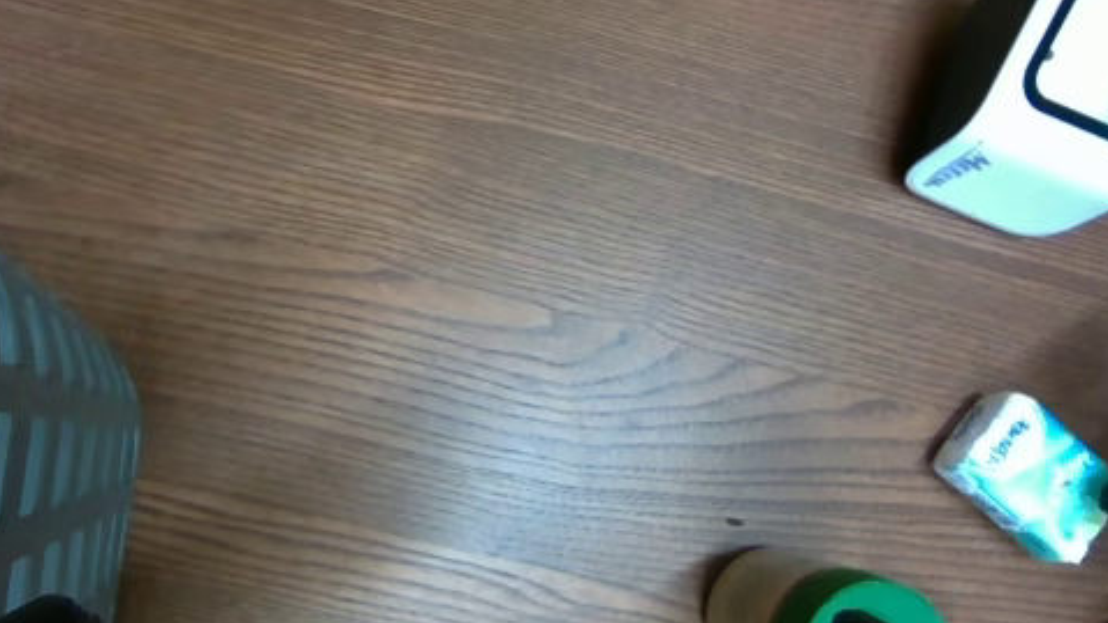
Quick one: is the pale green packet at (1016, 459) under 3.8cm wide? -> no
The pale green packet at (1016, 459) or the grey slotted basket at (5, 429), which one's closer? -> the grey slotted basket
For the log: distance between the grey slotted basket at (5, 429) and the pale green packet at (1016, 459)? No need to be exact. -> 42cm
